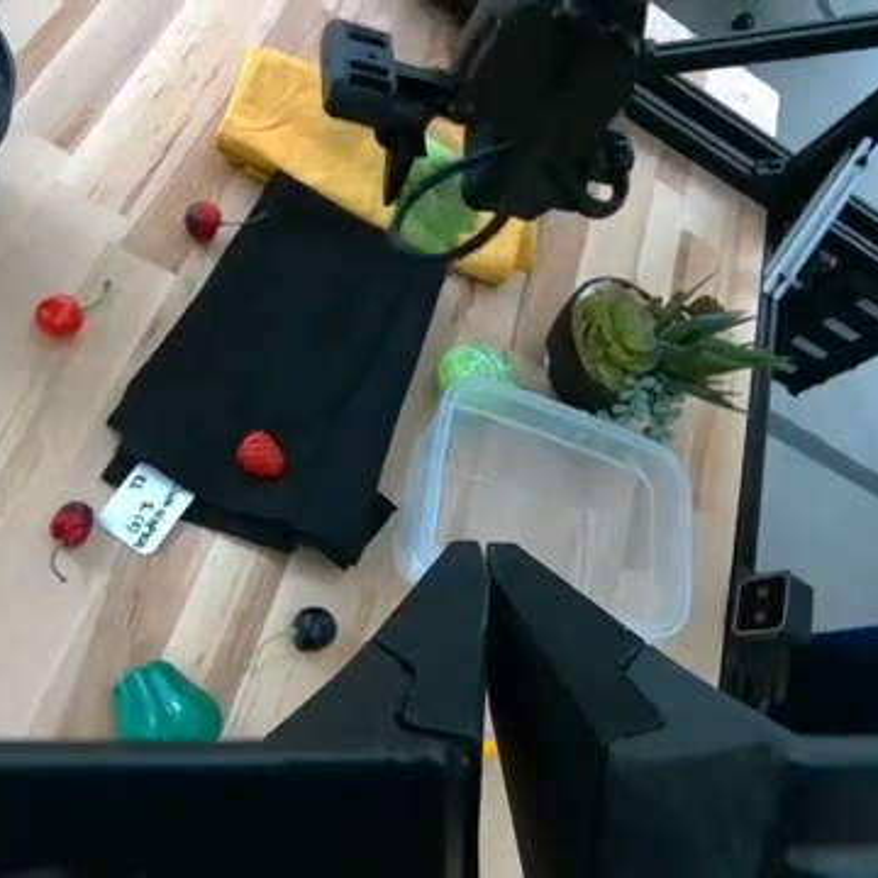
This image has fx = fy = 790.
Would moving the gripper ahead by 160 millimetres carry its fingertips past the black cloth located at (286, 354)? Return JSON.
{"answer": false}
The black cloth located at (286, 354) remains still. In the picture, must the white tag located at (145, 508) travel down or up to get to it? Return JSON.
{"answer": "up"}
Is the white tag located at (145, 508) located left of the jaws in this frame? Return JSON.
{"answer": true}
